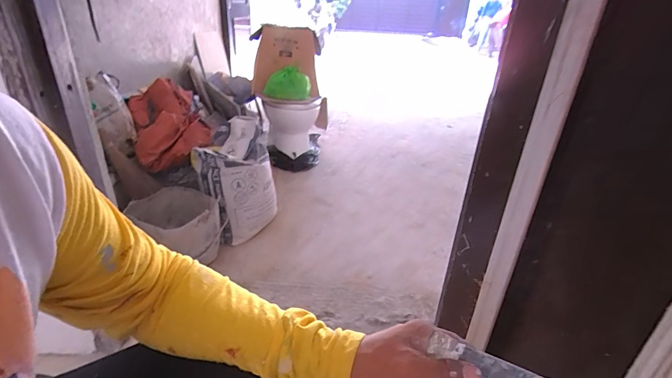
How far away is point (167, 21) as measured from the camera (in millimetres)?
2307

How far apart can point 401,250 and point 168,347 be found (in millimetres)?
1400

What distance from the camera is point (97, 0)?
208.1cm

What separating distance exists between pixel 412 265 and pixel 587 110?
1.276 meters

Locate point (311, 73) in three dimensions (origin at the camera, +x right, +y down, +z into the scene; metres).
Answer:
(-0.167, -0.792, 2.471)

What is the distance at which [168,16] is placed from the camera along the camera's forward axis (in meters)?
2.374

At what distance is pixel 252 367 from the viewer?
341 mm

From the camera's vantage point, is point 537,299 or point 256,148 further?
point 256,148

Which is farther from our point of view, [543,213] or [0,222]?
[543,213]

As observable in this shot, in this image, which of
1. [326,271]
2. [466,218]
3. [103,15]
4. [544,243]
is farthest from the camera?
[103,15]

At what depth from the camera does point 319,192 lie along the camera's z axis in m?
2.186

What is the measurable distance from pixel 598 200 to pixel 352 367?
0.300m

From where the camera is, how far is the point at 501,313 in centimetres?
46.9

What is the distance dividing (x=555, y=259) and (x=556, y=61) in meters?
0.219

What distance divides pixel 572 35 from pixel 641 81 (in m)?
0.074

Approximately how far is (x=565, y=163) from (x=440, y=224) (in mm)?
1547

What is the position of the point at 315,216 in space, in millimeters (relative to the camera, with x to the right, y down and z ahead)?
(-111, 151, 1939)

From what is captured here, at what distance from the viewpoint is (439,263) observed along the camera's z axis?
5.202 feet

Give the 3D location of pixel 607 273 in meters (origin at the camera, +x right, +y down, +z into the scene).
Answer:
(0.289, 0.090, 0.381)

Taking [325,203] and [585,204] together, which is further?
[325,203]

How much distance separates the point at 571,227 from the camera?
1.301ft

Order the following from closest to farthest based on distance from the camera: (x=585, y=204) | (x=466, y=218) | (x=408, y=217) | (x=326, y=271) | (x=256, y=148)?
(x=585, y=204) → (x=466, y=218) → (x=326, y=271) → (x=256, y=148) → (x=408, y=217)

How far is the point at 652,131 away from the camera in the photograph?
33.0cm
